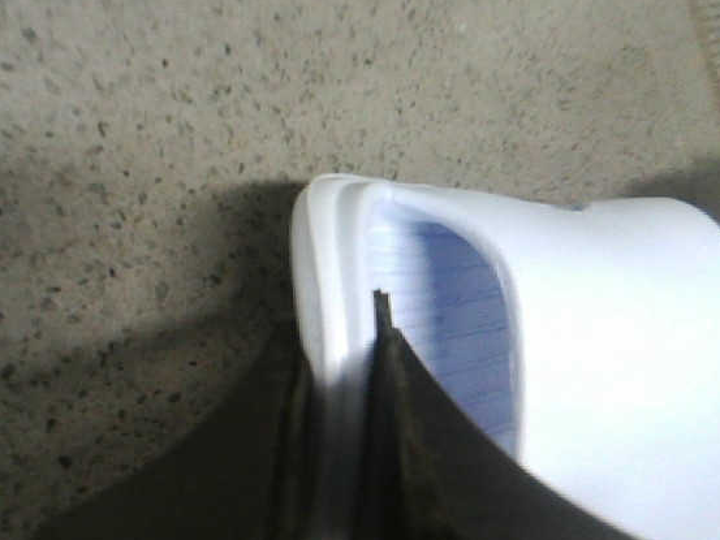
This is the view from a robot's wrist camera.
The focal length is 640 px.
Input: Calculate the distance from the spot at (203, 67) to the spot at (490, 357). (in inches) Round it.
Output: I get 4 in.
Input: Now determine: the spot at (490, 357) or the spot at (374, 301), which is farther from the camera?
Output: the spot at (490, 357)
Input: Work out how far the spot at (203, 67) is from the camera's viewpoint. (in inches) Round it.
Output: Estimated at 6 in.
